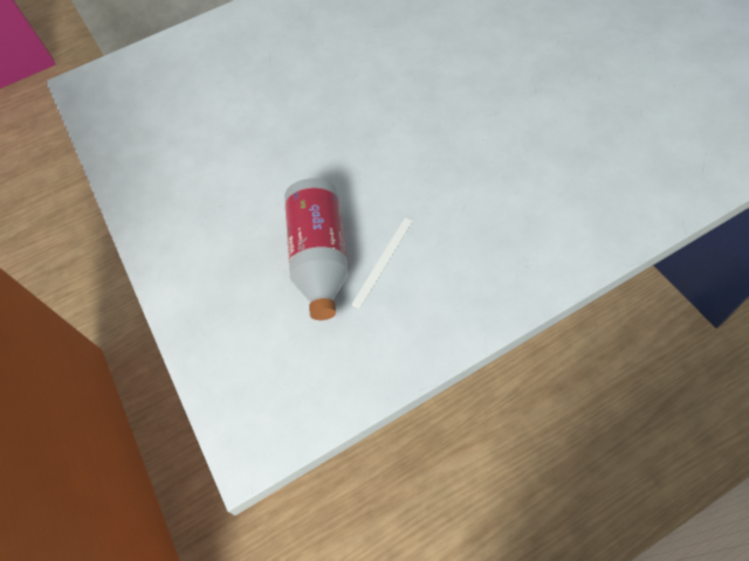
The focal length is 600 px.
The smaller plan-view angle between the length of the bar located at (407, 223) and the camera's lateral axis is 61 degrees.
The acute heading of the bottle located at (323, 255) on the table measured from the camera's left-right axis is 83 degrees.
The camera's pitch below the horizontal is 60 degrees.
